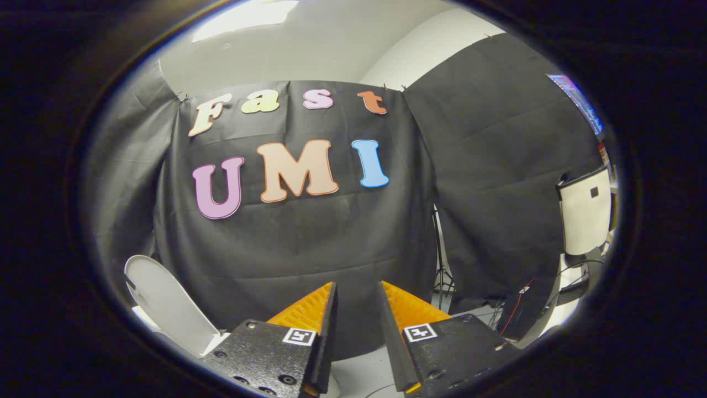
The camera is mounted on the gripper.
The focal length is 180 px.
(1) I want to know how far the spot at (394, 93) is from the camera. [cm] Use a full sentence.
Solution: Relative to the camera, the spot at (394, 93) sits at a depth of 113.3 cm.
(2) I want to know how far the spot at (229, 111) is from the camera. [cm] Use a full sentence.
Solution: Relative to the camera, the spot at (229, 111) sits at a depth of 72.7 cm.
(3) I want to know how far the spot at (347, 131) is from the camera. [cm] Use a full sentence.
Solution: Relative to the camera, the spot at (347, 131) sits at a depth of 87.1 cm.
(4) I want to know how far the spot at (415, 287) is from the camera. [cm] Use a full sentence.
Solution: Relative to the camera, the spot at (415, 287) sits at a depth of 74.3 cm.
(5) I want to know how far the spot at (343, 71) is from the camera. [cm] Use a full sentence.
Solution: Relative to the camera, the spot at (343, 71) sits at a depth of 197.9 cm.
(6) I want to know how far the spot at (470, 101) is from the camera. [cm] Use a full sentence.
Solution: Relative to the camera, the spot at (470, 101) sits at a depth of 61.3 cm.
